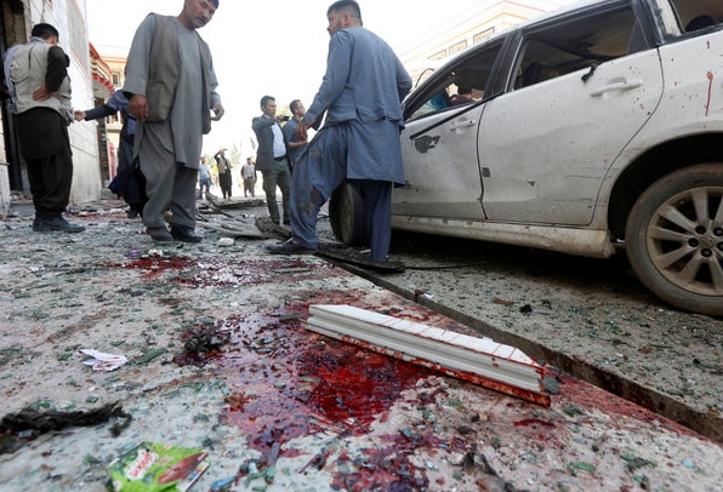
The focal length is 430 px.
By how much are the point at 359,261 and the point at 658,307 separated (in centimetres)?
175

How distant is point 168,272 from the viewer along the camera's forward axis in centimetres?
265

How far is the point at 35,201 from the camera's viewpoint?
14.1 ft

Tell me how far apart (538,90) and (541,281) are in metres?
1.19

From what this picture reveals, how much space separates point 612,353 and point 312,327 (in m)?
1.16

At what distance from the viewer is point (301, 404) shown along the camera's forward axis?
1.15 meters

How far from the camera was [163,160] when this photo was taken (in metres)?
3.55

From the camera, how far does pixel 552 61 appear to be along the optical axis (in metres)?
3.33

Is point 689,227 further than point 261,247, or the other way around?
point 261,247

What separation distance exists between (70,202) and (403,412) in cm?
1066

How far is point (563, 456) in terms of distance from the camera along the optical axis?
97 cm

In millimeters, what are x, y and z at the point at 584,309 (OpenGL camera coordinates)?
(1142, -323, -2203)

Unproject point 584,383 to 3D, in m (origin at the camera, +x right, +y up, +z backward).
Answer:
(0.68, -0.42, -1.33)

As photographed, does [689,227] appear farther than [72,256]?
No

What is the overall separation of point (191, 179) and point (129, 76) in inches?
38.4

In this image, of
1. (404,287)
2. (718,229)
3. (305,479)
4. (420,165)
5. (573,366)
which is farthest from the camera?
(420,165)

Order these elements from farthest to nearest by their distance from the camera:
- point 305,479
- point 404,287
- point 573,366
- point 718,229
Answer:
point 404,287 → point 718,229 → point 573,366 → point 305,479

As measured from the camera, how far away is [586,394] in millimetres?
1255

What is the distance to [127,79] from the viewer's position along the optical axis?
323 centimetres

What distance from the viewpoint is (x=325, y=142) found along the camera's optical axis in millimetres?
3114

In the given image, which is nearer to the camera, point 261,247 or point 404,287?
point 404,287

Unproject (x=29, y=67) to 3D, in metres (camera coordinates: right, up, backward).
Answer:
(-3.07, 1.66, -3.94)

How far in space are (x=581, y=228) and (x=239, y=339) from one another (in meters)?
1.94
